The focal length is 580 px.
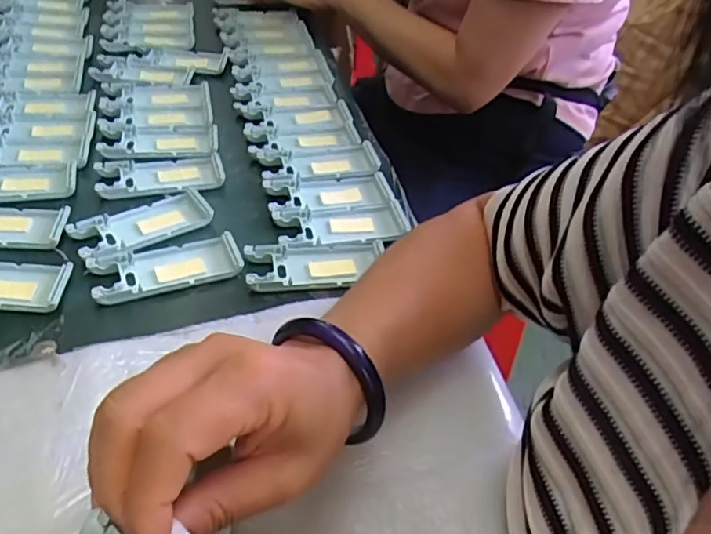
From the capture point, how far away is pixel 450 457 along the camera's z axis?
0.33 m

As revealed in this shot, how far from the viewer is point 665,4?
1.49 metres

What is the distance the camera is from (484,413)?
356 mm

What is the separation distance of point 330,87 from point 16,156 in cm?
31.0

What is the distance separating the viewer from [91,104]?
1.763ft

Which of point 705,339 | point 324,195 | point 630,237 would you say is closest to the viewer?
point 705,339

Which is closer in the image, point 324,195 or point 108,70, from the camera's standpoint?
point 324,195

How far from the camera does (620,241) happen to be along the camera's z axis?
0.893 ft

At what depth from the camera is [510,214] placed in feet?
1.16

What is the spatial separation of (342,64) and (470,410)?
3.114 ft

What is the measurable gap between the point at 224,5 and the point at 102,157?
14.24 inches

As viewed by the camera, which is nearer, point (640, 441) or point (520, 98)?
point (640, 441)

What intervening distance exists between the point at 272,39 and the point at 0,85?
1.002 feet

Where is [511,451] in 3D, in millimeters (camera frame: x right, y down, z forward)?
(87, 104, 338)

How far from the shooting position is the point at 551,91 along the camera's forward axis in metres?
0.72

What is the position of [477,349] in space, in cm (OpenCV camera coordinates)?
(7.7, 5.3, 38.3)

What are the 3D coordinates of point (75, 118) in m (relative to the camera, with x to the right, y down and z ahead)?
(-0.264, -0.140, 0.524)

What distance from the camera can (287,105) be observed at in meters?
0.59

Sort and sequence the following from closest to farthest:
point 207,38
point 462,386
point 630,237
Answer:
point 630,237, point 462,386, point 207,38

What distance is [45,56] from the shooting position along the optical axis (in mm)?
601

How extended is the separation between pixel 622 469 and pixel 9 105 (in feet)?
1.87

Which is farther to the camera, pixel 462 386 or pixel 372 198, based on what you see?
pixel 372 198

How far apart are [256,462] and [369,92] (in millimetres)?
710
